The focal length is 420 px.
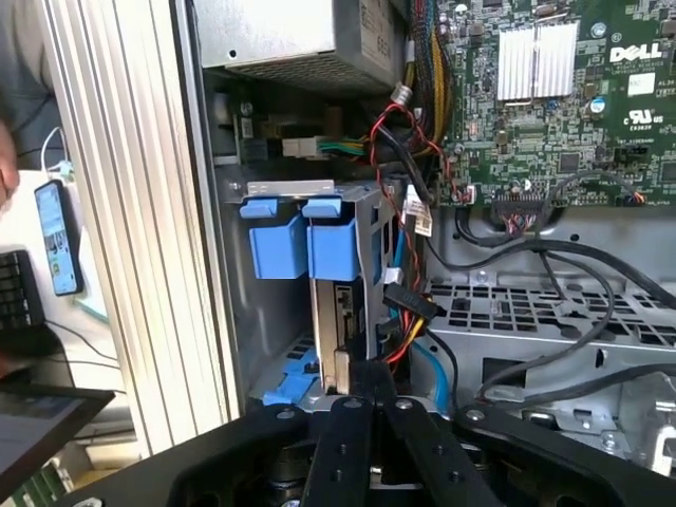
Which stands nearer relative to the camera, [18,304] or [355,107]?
[355,107]

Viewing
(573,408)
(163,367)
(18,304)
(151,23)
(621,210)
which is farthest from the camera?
(18,304)

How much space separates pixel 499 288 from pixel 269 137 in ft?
0.666

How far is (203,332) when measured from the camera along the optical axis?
0.451 metres

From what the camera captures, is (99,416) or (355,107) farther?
(99,416)

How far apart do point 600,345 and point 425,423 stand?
17.0 centimetres

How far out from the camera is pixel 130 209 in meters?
0.438

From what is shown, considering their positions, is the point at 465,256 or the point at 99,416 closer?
the point at 465,256

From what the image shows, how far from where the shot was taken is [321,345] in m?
0.218

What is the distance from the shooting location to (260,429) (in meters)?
0.102

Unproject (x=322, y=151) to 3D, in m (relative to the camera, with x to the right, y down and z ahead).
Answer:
(-0.010, -0.064, 0.250)

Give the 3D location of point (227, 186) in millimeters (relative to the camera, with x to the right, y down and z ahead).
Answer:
(-57, -37, 213)

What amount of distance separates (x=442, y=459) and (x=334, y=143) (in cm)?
20.1

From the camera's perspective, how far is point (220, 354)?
0.721 ft

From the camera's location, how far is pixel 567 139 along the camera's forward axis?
0.272m

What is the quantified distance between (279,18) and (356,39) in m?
0.039

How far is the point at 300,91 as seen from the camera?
0.253 meters

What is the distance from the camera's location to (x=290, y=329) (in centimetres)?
28.9

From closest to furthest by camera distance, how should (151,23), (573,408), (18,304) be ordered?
(573,408) → (151,23) → (18,304)

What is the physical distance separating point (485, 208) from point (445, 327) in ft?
0.358

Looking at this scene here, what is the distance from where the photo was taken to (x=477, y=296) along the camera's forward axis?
0.989 feet

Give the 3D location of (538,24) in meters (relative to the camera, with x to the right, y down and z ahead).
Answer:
(0.125, -0.147, 0.259)

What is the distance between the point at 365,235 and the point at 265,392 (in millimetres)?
102
